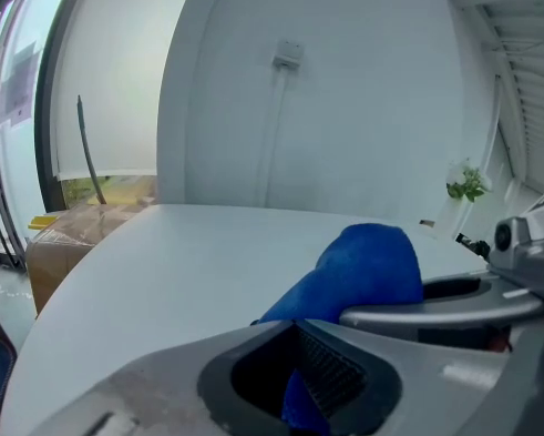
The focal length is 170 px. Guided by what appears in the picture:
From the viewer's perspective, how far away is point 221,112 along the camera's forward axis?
479mm

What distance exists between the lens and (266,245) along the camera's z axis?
312mm

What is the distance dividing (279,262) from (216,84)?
54.6 cm

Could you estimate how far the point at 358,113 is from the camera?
21.58 inches

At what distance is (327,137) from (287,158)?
17.3 cm

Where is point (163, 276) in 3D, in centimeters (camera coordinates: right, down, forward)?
(-14.7, 7.6, 19.9)

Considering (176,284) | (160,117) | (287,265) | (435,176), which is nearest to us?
(176,284)

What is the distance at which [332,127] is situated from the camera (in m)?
0.559

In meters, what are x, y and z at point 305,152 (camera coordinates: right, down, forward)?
(0.117, -0.240, 0.583)

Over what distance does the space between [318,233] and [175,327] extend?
33.4 centimetres

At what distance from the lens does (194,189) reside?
0.554m

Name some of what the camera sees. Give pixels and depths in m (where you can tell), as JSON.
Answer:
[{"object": "white wall", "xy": [352, 79]}, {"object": "cloth", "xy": [359, 267], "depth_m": 0.087}]

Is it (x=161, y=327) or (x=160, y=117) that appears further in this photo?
(x=160, y=117)

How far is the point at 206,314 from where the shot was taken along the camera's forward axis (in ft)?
0.521

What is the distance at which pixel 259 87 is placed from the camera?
0.468 metres

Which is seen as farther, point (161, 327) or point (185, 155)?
point (185, 155)

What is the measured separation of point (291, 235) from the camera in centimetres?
36.1

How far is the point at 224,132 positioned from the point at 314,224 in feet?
1.317
